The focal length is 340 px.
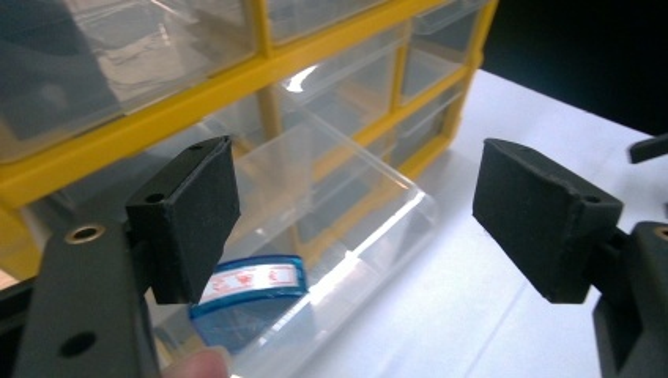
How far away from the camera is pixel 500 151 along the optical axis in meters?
0.099

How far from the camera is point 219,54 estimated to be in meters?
0.155

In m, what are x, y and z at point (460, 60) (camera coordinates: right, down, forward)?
(0.125, -0.126, 0.334)

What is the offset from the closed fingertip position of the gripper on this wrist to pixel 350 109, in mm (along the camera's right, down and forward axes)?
(8, -54, 143)

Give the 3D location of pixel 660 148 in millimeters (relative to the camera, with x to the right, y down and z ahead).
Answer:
(346, -43, 360)

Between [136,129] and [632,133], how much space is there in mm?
606

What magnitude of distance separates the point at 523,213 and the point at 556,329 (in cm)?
27.3

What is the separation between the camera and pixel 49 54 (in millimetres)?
116

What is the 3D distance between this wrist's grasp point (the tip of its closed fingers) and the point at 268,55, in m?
0.093

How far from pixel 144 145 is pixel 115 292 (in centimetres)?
10.2

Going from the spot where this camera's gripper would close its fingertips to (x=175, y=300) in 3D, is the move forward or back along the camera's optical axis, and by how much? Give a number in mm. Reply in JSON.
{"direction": "back", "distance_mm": 26}

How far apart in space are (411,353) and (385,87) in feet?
0.709

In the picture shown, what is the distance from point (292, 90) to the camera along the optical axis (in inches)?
7.45

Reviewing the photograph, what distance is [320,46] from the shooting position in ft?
0.609

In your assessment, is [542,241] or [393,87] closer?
[542,241]

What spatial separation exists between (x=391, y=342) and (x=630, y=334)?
24.0cm

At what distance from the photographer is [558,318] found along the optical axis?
29.9cm

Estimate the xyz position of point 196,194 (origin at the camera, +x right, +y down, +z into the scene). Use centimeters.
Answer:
(-3.4, 0.1, 8.4)

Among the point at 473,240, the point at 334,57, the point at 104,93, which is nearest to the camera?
the point at 104,93

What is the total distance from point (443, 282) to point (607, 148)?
327 mm

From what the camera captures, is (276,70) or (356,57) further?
(356,57)

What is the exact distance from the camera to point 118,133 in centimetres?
13.3

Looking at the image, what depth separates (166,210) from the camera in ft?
0.237

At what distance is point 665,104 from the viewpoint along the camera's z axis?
564 millimetres

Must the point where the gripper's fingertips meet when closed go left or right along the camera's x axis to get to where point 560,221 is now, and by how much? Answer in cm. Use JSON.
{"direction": "right", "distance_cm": 4.7}

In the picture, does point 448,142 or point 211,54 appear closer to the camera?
point 211,54

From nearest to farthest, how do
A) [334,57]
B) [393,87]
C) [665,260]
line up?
[665,260]
[334,57]
[393,87]
